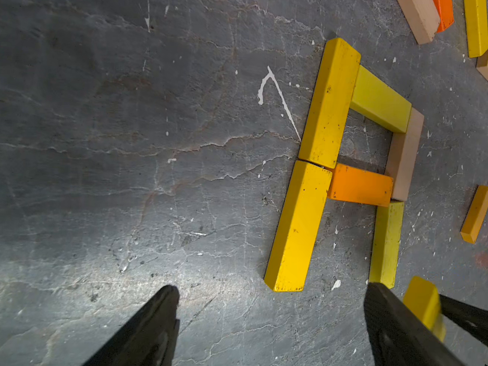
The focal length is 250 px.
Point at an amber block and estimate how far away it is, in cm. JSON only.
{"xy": [476, 214], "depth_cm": 39.9}
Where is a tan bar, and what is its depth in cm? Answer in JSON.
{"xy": [406, 156], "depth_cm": 25.7}
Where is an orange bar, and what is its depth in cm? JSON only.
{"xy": [361, 188], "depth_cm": 22.3}
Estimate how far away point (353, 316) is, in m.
0.261
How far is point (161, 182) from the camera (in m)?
0.142
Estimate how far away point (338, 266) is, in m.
0.239
